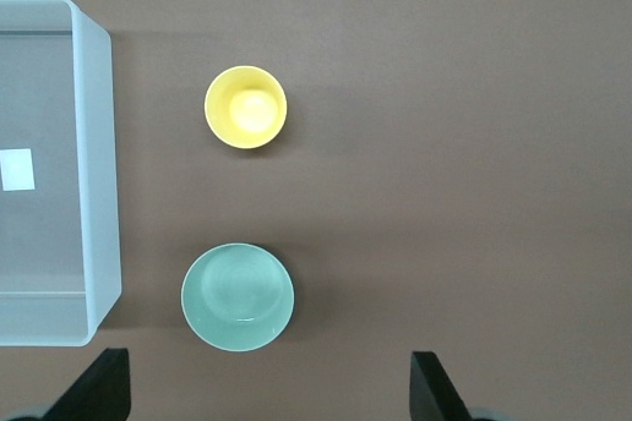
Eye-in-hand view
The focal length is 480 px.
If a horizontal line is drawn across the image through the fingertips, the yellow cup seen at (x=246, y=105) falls above it.
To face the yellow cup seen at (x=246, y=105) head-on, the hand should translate 53 mm left and 111 mm up.
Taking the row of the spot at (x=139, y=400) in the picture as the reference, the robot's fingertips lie above it.
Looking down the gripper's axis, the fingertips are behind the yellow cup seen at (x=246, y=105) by 378 mm.
